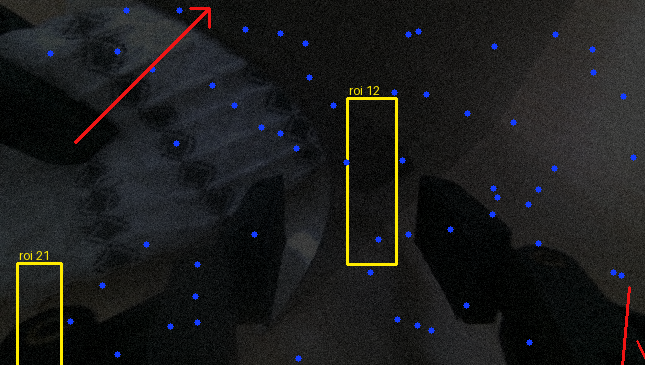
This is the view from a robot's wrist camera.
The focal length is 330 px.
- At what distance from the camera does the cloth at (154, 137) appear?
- 3.9 in
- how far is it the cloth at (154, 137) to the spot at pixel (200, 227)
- 1.2 in
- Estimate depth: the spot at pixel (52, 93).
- 3.6 in
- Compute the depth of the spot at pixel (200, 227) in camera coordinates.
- 4.2 in
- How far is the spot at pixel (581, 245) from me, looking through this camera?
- 4.7 in
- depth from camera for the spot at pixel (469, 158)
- 5.6 in
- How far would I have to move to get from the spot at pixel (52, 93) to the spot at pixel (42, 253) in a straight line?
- 1.7 in
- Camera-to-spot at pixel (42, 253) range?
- 3.6 in
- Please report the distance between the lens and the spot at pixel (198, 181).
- 4.0 in
